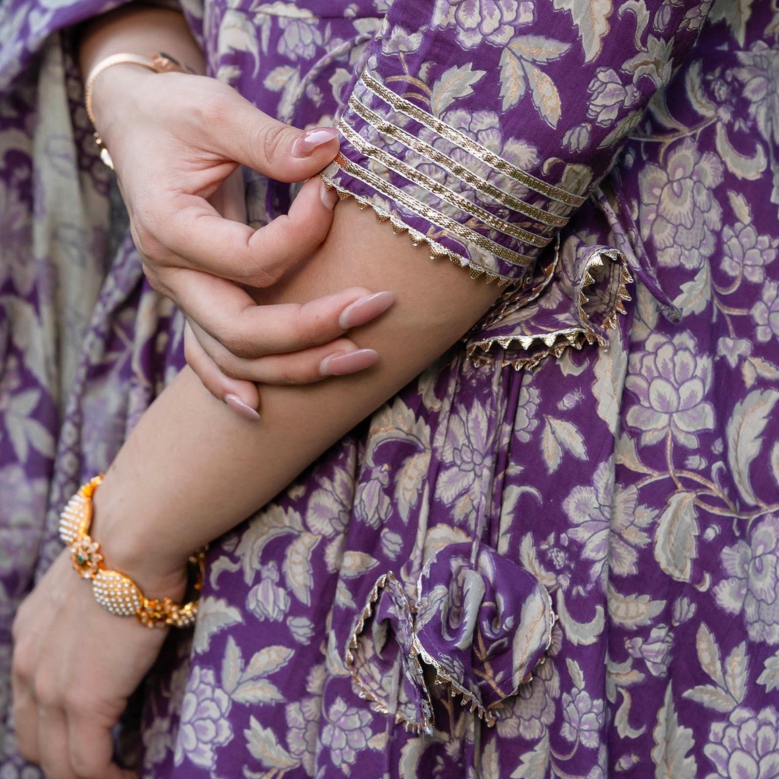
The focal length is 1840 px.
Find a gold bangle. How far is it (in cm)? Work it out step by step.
Location: (116, 581)
Edge pixels: (61, 515), (190, 626)
Size in pixels = √((190 − 61)² + (626 − 515)²) = 170 px
Actual size ≈ 6.7 cm
Distance from the camera = focal length × actual size / size in pixels = 1840 × 6.7 / 170 = 72.5 cm
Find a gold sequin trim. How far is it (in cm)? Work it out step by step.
Location: (468, 143)
Edge pixels: (360, 78), (582, 204)
Size in pixels = √((582 − 360)² + (204 − 78)²) = 255 px
Actual size ≈ 8.5 cm
Distance from the camera = focal length × actual size / size in pixels = 1840 × 8.5 / 255 = 61.3 cm
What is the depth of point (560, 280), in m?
0.658
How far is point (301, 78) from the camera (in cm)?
69.1
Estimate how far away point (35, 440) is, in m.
0.844
